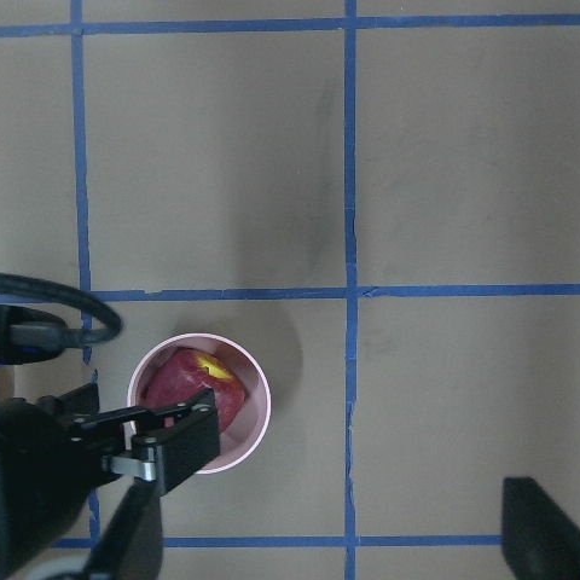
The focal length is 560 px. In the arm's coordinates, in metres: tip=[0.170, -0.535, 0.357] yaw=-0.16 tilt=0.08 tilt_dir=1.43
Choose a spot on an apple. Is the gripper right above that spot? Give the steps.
Apple: at (191, 371)
Going straight down, the gripper lands at: (304, 345)
Offset right in the picture ≈ -0.099 m
Offset up in the picture ≈ -0.016 m
Picture right, in the arm's axes = (cos(yaw), sin(yaw)) = (cos(-0.16), sin(-0.16)) = (0.987, -0.159)
Picture up, in the arm's axes = (-sin(yaw), cos(yaw)) = (0.159, 0.987)
Move = offset right × picture right + offset up × picture up = -0.099 × (0.987, -0.159) + (-0.016) × (0.159, 0.987) = (-0.100, 0.000) m
Target = tip + move = (0.170, -0.535) + (-0.100, 0.000) = (0.070, -0.535) m
Distance to move = √((-0.100)² + 0.000²) = 0.100 m
Lined up (within 0.02 m)? 0.100 ≥ 0.02, so no
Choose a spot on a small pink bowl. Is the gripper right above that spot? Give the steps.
Small pink bowl: at (242, 435)
Going straight down, the gripper lands at: (304, 345)
Offset right in the picture ≈ -0.061 m
Offset up in the picture ≈ -0.082 m
Picture right, in the arm's axes = (cos(yaw), sin(yaw)) = (cos(-0.16), sin(-0.16)) = (0.987, -0.159)
Picture up, in the arm's axes = (-sin(yaw), cos(yaw)) = (0.159, 0.987)
Move = offset right × picture right + offset up × picture up = -0.061 × (0.987, -0.159) + (-0.082) × (0.159, 0.987) = (-0.073, -0.071) m
Target = tip + move = (0.170, -0.535) + (-0.073, -0.071) = (0.097, -0.606) m
Distance to move = √((-0.073)² + (-0.071)²) = 0.102 m
Lined up (within 0.02 m)? 0.102 ≥ 0.02, so no
